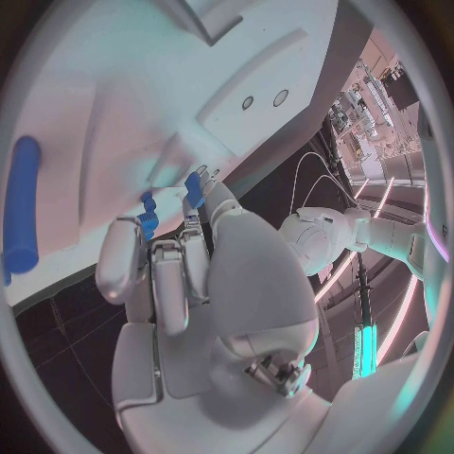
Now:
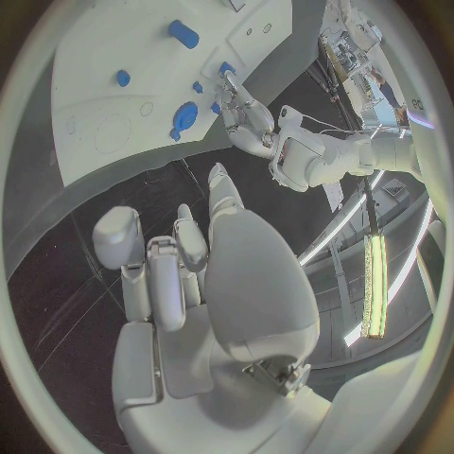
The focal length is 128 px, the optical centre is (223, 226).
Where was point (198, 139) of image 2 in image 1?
[170, 230]
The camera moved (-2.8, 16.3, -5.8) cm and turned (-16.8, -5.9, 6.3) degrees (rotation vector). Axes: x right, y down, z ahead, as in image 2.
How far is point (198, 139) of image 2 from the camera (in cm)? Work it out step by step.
Match in image 1: (170, 230)
Lens distortion: too large to triangulate
Depth ≈ 39.2 cm
